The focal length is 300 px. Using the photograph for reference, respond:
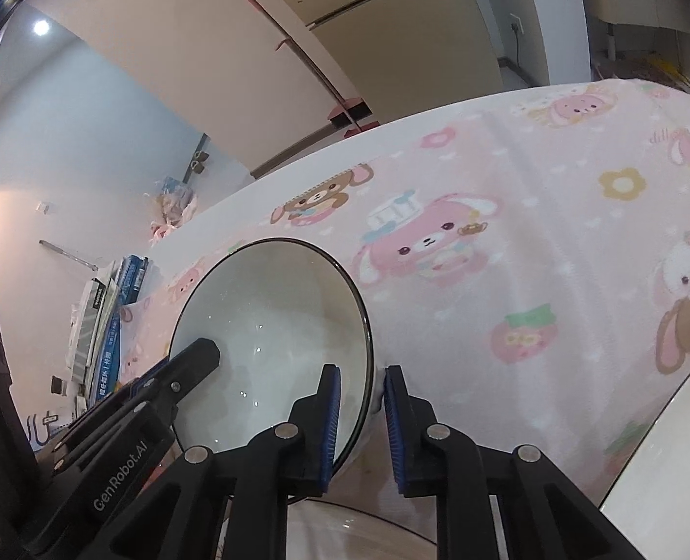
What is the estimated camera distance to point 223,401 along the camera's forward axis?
148mm

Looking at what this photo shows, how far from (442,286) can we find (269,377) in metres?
0.108

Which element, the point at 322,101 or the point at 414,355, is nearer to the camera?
the point at 414,355

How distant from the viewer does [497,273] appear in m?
0.138

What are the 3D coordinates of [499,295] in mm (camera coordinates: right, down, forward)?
(76, 7, 134)

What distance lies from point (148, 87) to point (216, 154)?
1553 mm

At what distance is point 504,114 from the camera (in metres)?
0.172

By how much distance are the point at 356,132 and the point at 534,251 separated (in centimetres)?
139.0

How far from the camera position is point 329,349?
5.57 inches

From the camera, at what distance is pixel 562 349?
0.351ft

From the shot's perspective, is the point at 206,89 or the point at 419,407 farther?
the point at 206,89

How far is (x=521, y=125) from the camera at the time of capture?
0.532ft

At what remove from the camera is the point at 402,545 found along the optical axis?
83 mm

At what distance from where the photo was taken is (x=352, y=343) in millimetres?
129

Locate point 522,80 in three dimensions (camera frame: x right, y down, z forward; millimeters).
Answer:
(846, -1002, 1034)

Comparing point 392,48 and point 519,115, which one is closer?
point 519,115

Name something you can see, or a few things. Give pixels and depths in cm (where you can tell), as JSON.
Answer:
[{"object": "dark-edged dish", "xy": [361, 543], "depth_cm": 9.2}, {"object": "white plate", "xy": [678, 455]}]

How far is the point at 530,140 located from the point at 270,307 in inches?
7.63
